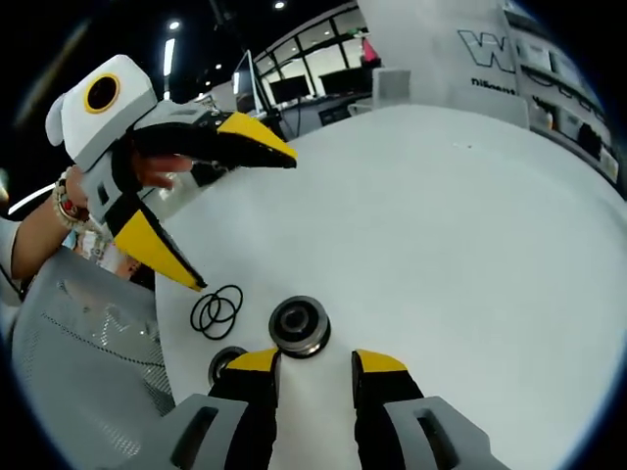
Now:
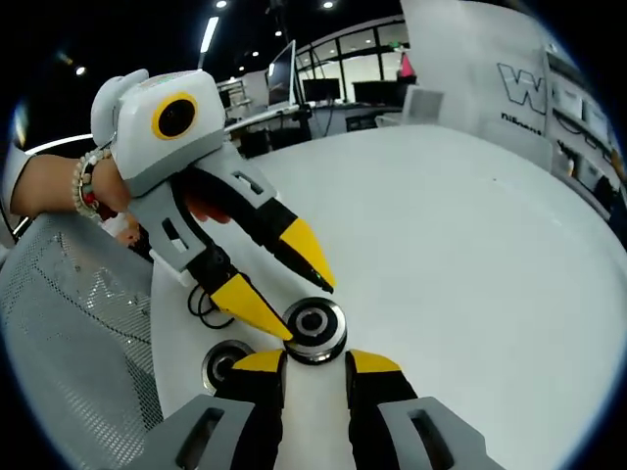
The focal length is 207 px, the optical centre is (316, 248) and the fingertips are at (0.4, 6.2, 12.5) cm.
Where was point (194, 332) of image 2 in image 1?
[198, 345]
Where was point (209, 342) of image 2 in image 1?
[212, 352]
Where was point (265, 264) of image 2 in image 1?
[250, 272]
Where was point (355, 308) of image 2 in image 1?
[338, 300]
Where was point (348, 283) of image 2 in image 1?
[329, 277]
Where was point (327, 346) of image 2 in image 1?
[312, 338]
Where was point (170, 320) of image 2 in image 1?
[177, 339]
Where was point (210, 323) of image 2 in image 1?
[211, 335]
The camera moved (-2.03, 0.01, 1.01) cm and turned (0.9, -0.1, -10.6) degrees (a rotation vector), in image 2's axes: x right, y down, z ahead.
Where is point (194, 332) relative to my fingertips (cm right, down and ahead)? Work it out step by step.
In image 1: (198, 345)
Lens distortion: too large to triangulate
Depth ≈ 14.3 cm
Right of the camera ≈ -10.3 cm
Down from the camera ≈ 7.1 cm
Offset = (right, down, depth) - fingertips = (-10.3, 7.1, 14.3) - (0.4, 6.2, 12.5) = (-10.7, 0.9, 1.8) cm
Between the fingers? no
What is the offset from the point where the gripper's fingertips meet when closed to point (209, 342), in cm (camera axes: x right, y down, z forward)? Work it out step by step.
In image 1: (212, 352)
Lens distortion: too large to triangulate
Depth ≈ 13.7 cm
Right of the camera ≈ -8.5 cm
Down from the camera ≈ 7.5 cm
Offset = (right, down, depth) - fingertips = (-8.5, 7.5, 13.7) - (0.4, 6.2, 12.5) = (-8.9, 1.3, 1.2) cm
Between the fingers? no
